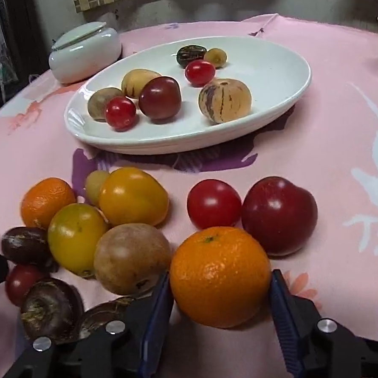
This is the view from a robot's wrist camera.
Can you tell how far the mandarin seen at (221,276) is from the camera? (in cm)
The camera is 9.4 centimetres from the mandarin seen at (221,276).

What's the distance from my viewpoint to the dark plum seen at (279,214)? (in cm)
It's 11.8 centimetres away.

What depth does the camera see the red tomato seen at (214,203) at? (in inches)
That's 5.4 inches.

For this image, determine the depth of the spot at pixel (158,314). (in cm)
Its depth is about 8.5 centimetres.

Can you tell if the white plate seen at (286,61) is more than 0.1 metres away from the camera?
yes

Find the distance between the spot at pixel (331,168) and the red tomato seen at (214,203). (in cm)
Estimated: 9.5 centimetres.

